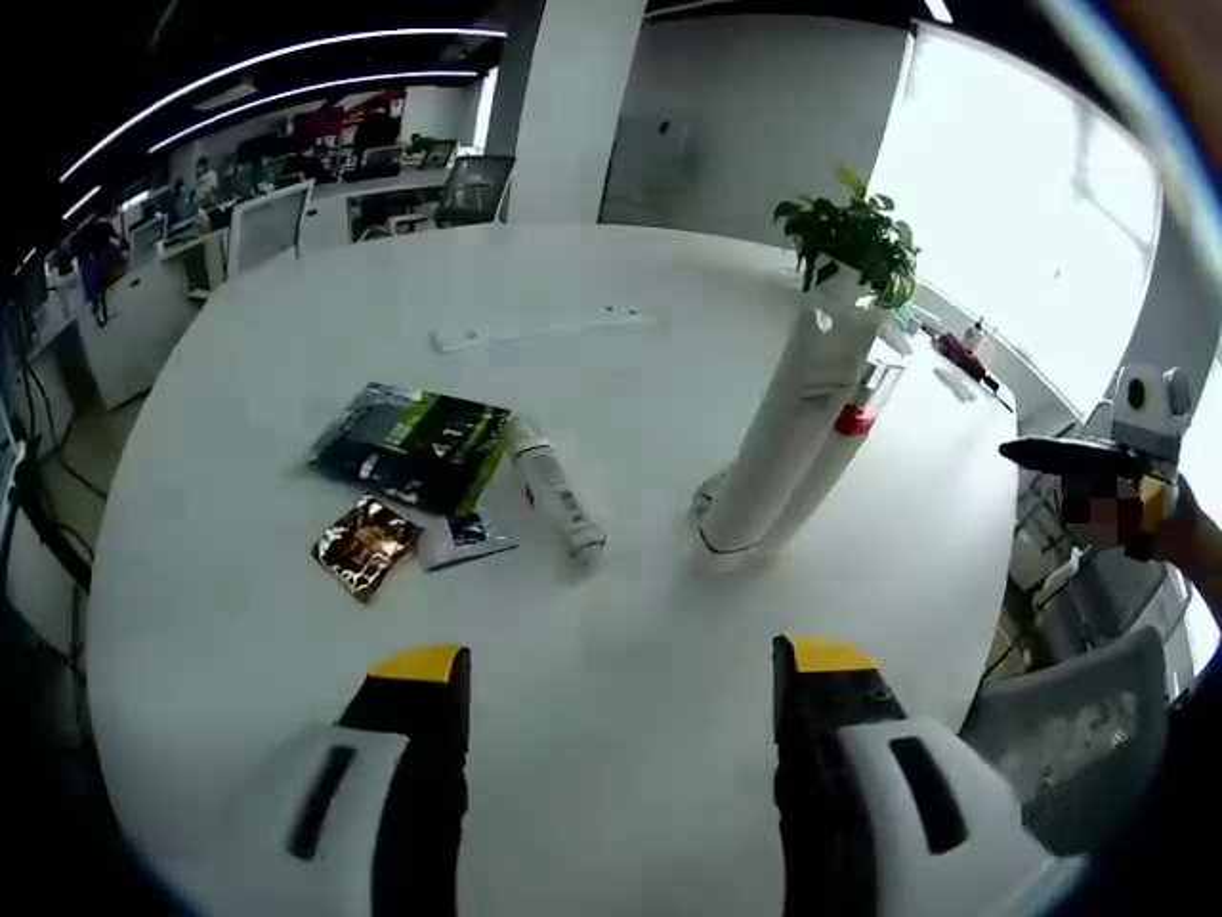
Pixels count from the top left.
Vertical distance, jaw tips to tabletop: 97 millimeters.
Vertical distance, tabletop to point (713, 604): 0 millimeters.
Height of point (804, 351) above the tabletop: 164 millimeters.
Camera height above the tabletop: 218 millimeters.
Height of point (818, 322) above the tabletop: 177 millimeters.
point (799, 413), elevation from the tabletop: 136 millimeters.
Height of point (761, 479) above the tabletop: 94 millimeters.
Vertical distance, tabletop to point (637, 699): 0 millimeters.
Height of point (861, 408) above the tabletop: 132 millimeters.
